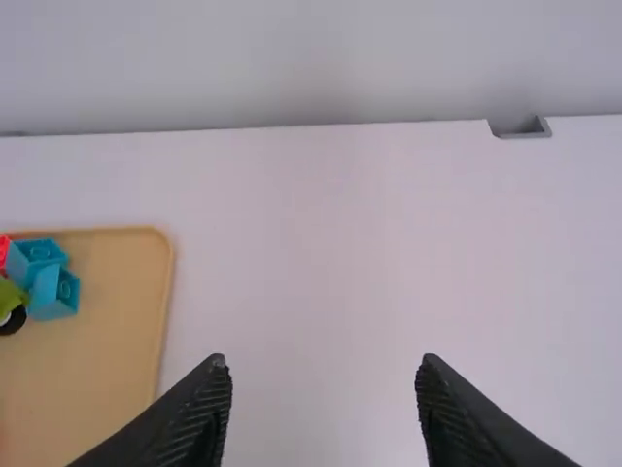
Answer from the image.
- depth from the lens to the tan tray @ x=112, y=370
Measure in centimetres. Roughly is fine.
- That's 28 centimetres.
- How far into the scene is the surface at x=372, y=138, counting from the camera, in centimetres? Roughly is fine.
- Depth: 41 centimetres.
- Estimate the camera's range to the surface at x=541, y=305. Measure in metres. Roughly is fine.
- Estimated at 0.31 metres.
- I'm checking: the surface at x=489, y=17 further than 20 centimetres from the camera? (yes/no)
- yes
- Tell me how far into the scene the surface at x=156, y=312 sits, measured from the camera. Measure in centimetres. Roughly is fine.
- Maybe 30 centimetres.
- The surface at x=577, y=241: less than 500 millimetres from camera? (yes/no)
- yes
